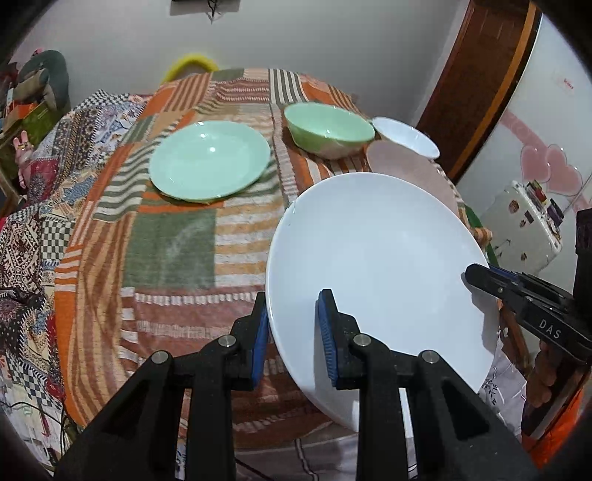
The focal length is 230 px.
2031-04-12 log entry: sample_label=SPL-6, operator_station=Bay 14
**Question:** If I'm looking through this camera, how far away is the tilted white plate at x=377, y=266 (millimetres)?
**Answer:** 148

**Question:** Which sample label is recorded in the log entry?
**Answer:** SPL-6

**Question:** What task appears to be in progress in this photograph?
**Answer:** A white plate is being handled with grippers above a bed on which other dishes are laid out.

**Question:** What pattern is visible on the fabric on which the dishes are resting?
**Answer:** The fabric has a patchwork design of stripes and plain blocks in orange, green, brown and cream.

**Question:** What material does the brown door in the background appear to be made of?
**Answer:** Wood

